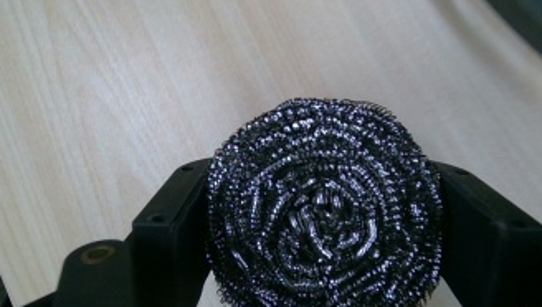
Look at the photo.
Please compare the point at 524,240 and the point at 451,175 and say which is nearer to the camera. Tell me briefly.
The point at 524,240.

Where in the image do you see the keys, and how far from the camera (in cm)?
I'd need a view that shows the keys, and this one doesn't.

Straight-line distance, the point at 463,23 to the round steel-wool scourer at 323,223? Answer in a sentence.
It's about 11.7 centimeters.

